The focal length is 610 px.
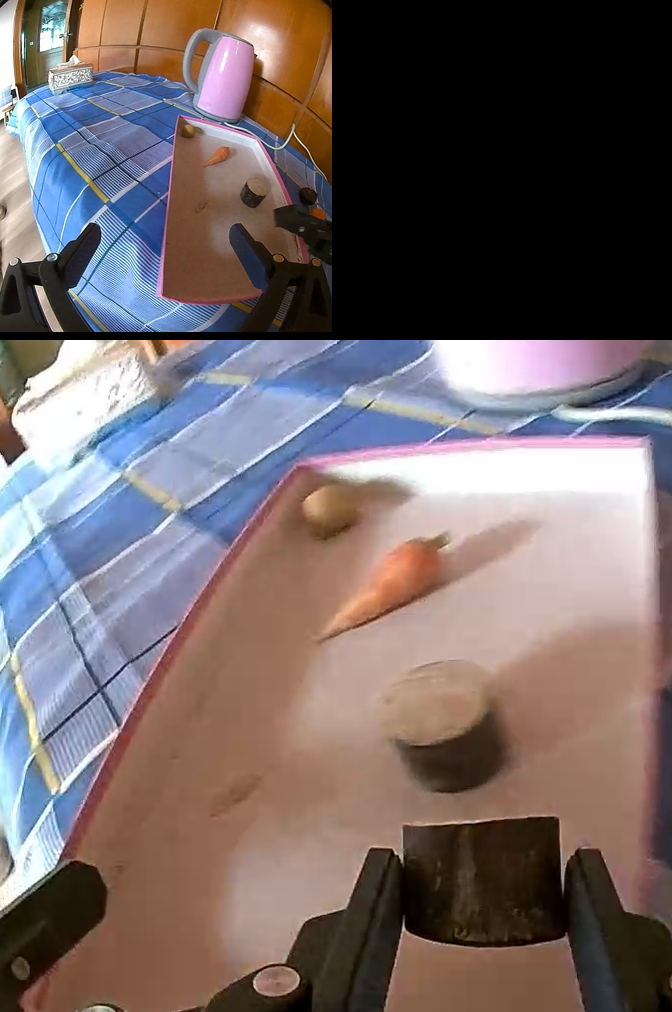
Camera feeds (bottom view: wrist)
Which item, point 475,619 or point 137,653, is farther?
point 137,653

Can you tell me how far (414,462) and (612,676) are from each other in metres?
0.160

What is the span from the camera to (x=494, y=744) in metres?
0.181

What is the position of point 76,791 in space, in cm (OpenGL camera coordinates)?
(-12.3, -5.0, -26.1)

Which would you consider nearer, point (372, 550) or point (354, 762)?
point (354, 762)

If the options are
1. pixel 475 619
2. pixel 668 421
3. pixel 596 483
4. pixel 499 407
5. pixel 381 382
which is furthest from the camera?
pixel 381 382

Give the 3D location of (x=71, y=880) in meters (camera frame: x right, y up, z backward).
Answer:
(-0.071, -0.051, -0.143)

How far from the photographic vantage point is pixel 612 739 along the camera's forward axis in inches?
7.04

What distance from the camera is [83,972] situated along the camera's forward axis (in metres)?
0.195

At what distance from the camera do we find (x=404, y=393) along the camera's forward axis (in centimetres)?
41.6

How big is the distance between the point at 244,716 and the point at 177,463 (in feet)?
1.086

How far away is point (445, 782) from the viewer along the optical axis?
7.32 inches

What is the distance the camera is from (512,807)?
7.03 inches

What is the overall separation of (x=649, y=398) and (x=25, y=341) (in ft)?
13.747

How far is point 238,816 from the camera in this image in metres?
0.217

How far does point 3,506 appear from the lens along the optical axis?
26.12 inches

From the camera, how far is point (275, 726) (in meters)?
0.238

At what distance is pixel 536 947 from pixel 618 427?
0.284m

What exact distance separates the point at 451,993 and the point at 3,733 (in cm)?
30.8

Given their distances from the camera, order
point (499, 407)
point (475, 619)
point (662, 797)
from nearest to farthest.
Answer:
point (662, 797)
point (475, 619)
point (499, 407)

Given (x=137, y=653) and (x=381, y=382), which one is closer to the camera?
(x=137, y=653)

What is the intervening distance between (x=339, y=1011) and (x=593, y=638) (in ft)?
0.574

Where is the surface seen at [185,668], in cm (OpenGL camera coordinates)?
(-6.5, 0.3, -25.9)
